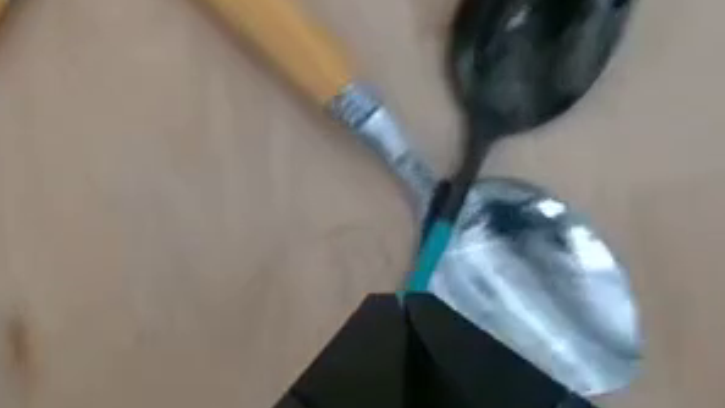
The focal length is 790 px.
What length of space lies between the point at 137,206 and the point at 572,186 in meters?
0.112

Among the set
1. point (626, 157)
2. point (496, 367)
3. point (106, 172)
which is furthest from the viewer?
point (626, 157)

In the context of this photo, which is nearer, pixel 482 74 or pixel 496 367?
pixel 496 367

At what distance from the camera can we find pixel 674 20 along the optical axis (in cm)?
22.1

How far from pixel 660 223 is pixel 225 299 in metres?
0.116

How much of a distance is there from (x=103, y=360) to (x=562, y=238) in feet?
0.383

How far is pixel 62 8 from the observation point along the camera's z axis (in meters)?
0.196

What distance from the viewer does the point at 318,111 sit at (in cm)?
20.3

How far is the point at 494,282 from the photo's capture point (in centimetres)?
19.8

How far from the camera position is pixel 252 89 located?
0.201 m

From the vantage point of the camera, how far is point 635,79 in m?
0.217

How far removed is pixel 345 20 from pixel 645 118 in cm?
8.5

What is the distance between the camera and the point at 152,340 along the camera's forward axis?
0.625ft

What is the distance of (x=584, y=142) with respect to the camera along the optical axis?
0.213 m

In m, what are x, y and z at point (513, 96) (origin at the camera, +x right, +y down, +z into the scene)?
(0.038, -0.027, 0.201)

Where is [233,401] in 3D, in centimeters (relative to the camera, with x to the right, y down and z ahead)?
(-3.2, 4.8, 19.2)

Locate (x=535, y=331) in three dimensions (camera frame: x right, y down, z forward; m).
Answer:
(0.042, 0.031, 0.198)

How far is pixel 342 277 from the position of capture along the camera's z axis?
199 mm

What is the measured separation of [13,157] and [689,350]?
179 millimetres

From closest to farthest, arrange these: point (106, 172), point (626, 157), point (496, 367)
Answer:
point (496, 367) < point (106, 172) < point (626, 157)

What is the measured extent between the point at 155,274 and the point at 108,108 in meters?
0.043

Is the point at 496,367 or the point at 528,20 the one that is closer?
the point at 496,367

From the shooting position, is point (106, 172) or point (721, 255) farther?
point (721, 255)
